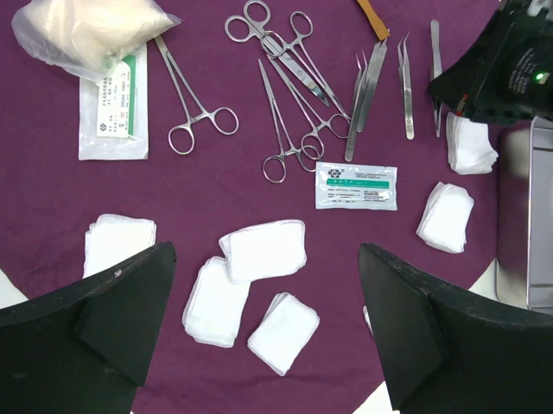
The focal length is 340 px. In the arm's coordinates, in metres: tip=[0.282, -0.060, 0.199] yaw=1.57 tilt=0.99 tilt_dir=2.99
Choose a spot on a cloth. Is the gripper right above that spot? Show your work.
Cloth: pixel (263, 250)
Spot straight below the gripper: (232, 243)
Offset right in the image ≈ 0.030 m
Offset up in the image ≈ -0.007 m
Image right, in the arm's axes = (cos(yaw), sin(yaw)) = (cos(1.57), sin(1.57)) = (0.001, 1.000)
Image up, in the arm's axes = (-sin(yaw), cos(yaw)) = (-1.000, 0.001)
Move = offset right · image right + offset up · image up = 0.030 · (0.001, 1.000) + (-0.007) · (-1.000, 0.001) = (0.007, 0.030) m
Target = tip + move = (0.282, -0.060) + (0.007, 0.030) = (0.289, -0.030) m
Length of the move = √(0.007² + 0.030²) = 0.031 m
Lined up (within 0.02 m)? 0.031 ≥ 0.02, so no
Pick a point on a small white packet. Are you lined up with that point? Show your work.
Small white packet: pixel (114, 107)
Spot straight below the gripper: (232, 243)
Offset right in the image ≈ -0.107 m
Offset up in the image ≈ 0.126 m
Image right, in the arm's axes = (cos(yaw), sin(yaw)) = (cos(1.57), sin(1.57)) = (0.001, 1.000)
Image up, in the arm's axes = (-sin(yaw), cos(yaw)) = (-1.000, 0.001)
Move = offset right · image right + offset up · image up = -0.107 · (0.001, 1.000) + 0.126 · (-1.000, 0.001) = (-0.126, -0.107) m
Target = tip + move = (0.282, -0.060) + (-0.126, -0.107) = (0.156, -0.167) m
Length of the move = √((-0.126)² + (-0.107)²) = 0.165 m
Lined up (within 0.02 m)? 0.165 ≥ 0.02, so no
